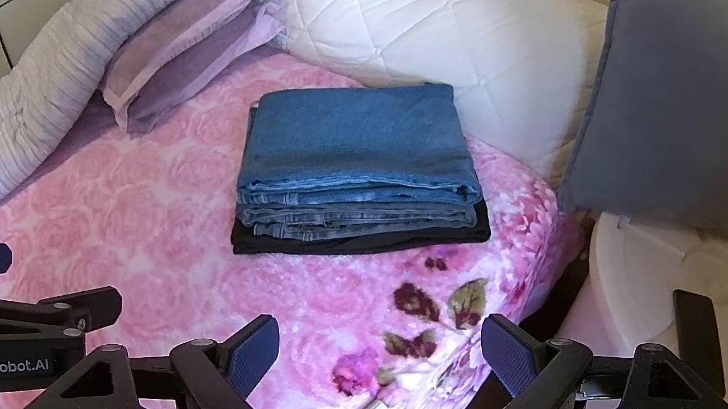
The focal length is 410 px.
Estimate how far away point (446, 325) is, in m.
0.478
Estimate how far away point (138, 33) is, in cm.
69.6
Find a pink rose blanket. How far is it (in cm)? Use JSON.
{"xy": [137, 215], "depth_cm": 60.2}
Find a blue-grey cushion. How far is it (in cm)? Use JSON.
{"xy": [701, 75], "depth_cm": 39.1}
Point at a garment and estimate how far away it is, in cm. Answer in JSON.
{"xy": [316, 145], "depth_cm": 53.8}
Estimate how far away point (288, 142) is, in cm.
54.2
